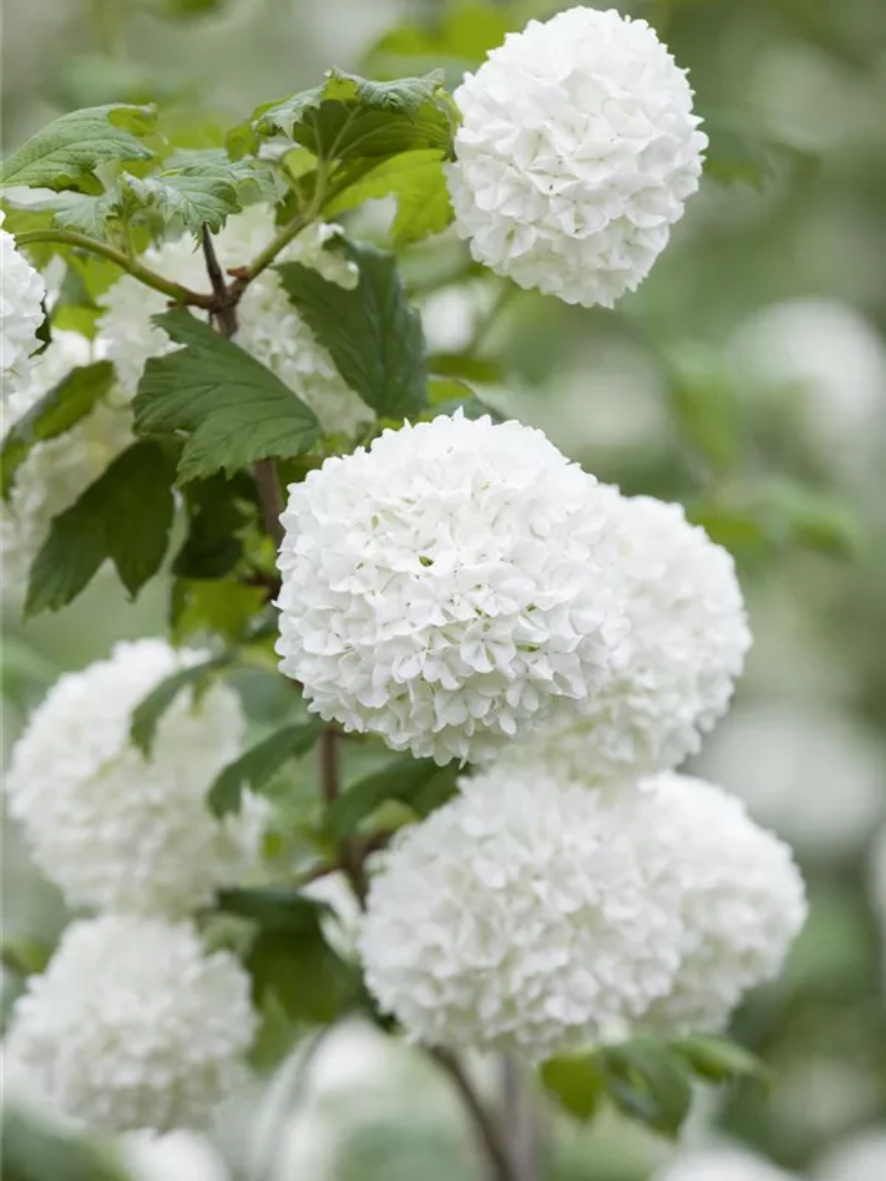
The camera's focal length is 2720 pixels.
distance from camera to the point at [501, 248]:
0.59 m
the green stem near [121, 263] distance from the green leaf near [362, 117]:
0.06 m
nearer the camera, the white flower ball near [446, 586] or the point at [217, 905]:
the white flower ball near [446, 586]
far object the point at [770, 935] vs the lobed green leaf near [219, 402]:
the point at [770, 935]
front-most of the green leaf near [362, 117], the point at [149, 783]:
the green leaf near [362, 117]
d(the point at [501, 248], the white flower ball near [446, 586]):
0.09 m
